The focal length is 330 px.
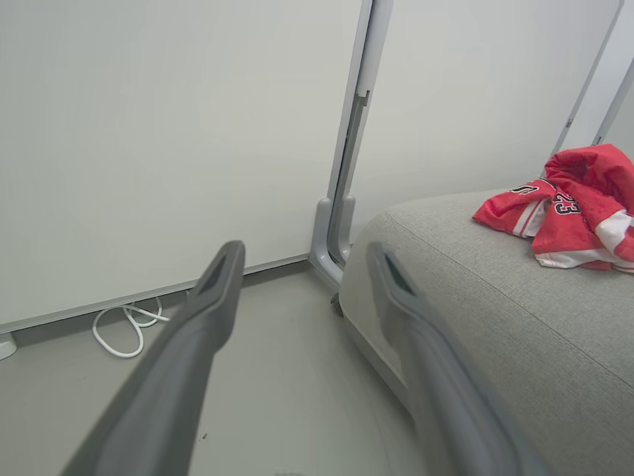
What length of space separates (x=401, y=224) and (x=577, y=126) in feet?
3.980

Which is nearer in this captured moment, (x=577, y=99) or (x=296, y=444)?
(x=296, y=444)

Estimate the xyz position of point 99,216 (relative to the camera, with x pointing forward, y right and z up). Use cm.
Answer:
(54.1, -37.1, 3.7)

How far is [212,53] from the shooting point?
1.669 feet

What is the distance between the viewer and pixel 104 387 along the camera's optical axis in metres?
0.553

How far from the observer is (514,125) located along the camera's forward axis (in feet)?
3.514

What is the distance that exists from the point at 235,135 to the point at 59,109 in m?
0.267

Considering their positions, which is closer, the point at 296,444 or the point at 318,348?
the point at 296,444

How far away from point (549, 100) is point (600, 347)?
113.0cm

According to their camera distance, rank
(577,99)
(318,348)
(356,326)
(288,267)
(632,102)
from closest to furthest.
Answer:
(356,326) → (318,348) → (288,267) → (632,102) → (577,99)

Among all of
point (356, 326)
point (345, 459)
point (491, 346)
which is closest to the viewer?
point (491, 346)

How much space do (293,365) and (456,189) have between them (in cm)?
80.1

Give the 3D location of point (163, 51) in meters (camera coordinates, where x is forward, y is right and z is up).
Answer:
(0.472, -0.233, 0.283)

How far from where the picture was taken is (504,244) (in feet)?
1.459

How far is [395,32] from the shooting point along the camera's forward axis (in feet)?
2.171

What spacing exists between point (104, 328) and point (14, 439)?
229 mm

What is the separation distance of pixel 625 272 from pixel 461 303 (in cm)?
21.7

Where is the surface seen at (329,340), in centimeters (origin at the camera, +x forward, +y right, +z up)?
(72.1, 2.9, -22.7)

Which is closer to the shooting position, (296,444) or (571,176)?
(571,176)

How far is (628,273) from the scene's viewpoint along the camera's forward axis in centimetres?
40.3

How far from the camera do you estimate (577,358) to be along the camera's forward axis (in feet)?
1.036

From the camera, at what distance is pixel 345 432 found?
0.551 m

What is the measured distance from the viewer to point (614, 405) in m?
0.285
